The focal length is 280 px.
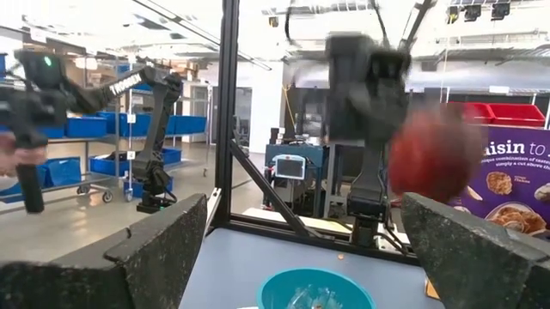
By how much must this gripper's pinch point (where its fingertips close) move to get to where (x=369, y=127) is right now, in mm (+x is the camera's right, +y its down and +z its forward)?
(79, -46, 159)

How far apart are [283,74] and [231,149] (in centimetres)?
433.5

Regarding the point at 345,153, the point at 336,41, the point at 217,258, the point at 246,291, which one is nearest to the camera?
the point at 336,41

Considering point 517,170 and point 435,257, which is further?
point 517,170

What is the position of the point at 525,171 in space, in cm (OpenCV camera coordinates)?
(35.5, 2.2, 39.1)

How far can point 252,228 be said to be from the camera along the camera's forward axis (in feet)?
2.292

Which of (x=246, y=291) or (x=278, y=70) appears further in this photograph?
(x=278, y=70)

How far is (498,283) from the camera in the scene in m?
0.065

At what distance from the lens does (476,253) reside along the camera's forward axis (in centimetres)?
7.0

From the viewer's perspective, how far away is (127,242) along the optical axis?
2.56 inches

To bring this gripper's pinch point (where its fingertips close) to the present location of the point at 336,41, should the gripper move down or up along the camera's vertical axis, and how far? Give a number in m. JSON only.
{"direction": "up", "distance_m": 0.172}

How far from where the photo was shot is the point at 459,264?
7.6cm

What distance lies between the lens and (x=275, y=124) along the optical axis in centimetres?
484.7

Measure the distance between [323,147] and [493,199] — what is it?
94.60 inches

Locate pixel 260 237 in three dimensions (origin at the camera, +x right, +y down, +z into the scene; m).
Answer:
(-0.037, 0.200, 0.680)

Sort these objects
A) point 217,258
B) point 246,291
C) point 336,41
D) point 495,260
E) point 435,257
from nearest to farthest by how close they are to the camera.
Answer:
1. point 495,260
2. point 435,257
3. point 336,41
4. point 246,291
5. point 217,258

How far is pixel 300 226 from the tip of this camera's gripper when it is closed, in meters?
0.573

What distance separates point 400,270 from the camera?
56.4cm

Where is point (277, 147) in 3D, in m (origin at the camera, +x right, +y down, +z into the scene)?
(0.010, -0.086, 2.742)

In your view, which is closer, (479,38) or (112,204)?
(112,204)

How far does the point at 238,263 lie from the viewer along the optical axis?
1.813 ft

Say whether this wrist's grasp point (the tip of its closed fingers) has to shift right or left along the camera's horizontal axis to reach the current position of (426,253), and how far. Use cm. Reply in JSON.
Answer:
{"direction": "right", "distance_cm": 3.9}

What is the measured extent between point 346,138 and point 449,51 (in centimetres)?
486.9

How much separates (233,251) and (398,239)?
37.4cm

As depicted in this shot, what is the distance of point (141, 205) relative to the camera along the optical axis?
31.60 inches

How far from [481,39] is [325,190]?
338.1cm

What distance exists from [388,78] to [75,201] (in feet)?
12.901
